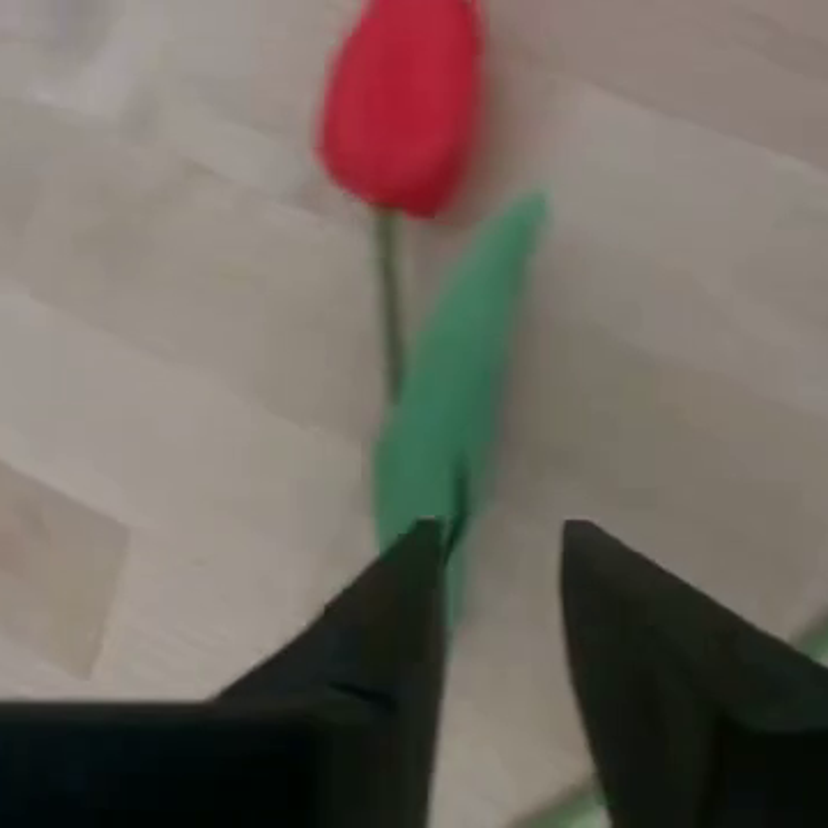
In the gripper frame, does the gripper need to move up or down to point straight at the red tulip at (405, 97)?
You'd move up.
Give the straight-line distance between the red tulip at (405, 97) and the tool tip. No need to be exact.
Around 0.09 metres to the red tulip at (405, 97).
